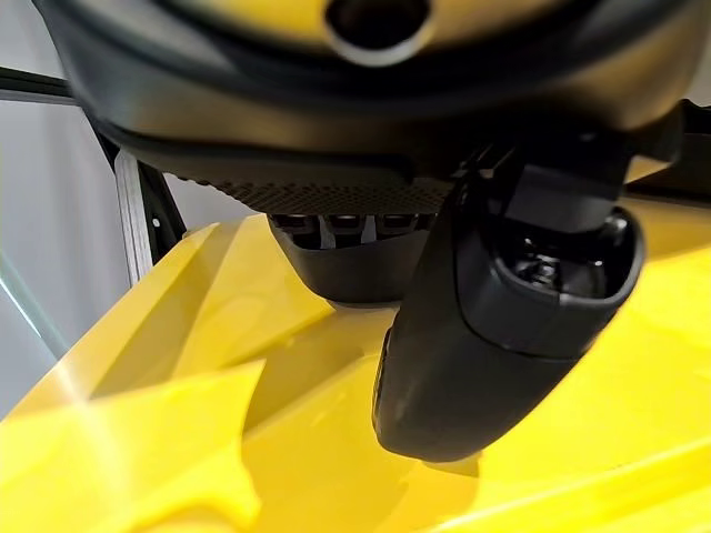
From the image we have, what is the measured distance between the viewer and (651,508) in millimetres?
92

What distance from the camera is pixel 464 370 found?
0.06 meters

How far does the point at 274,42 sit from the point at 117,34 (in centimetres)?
2.2

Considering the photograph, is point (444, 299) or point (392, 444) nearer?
point (444, 299)

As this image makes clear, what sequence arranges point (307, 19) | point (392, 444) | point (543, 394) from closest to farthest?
point (307, 19) < point (543, 394) < point (392, 444)

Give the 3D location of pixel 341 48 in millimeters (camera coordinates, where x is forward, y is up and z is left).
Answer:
(42, 29, 4)

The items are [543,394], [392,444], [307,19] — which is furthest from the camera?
[392,444]

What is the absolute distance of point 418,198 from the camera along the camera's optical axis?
7.2cm

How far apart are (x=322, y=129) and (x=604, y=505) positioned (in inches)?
4.67

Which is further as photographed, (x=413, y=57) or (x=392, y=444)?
(x=392, y=444)

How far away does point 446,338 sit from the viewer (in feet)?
0.20

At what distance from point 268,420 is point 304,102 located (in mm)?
108

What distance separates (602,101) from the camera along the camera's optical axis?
0.145ft

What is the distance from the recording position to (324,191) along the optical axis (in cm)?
7.1

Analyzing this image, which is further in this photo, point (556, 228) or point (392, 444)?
point (392, 444)

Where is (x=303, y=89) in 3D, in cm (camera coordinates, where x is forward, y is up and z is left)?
(4.6, 2.6, 0.9)

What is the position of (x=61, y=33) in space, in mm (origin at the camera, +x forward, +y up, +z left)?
(45, 34, 43)

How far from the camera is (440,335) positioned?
2.42 inches

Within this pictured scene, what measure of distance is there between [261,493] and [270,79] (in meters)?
0.11

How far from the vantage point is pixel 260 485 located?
10.6cm

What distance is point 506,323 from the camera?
0.05 meters

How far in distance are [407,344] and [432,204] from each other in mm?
32

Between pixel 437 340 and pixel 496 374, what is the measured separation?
0.01m
